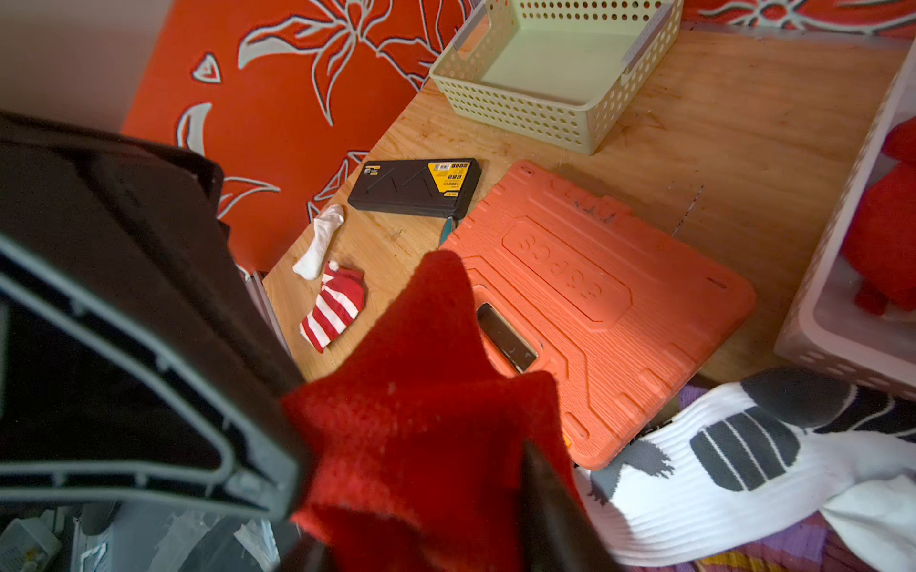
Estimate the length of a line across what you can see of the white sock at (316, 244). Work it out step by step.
Real size ~ 14.0 cm
Opposite edges: (302, 276), (336, 204)
Size in the image = sqrt((336 - 302)**2 + (276 - 204)**2) = 80 px
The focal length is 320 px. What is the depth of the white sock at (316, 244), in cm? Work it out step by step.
Distance = focal length * real size / size in the image = 320 * 14.0 / 80 = 56.0 cm
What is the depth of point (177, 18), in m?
0.456
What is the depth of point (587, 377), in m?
0.271
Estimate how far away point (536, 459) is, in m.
0.083
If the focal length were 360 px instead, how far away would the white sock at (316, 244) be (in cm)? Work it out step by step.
Distance = focal length * real size / size in the image = 360 * 14.0 / 80 = 63.0 cm
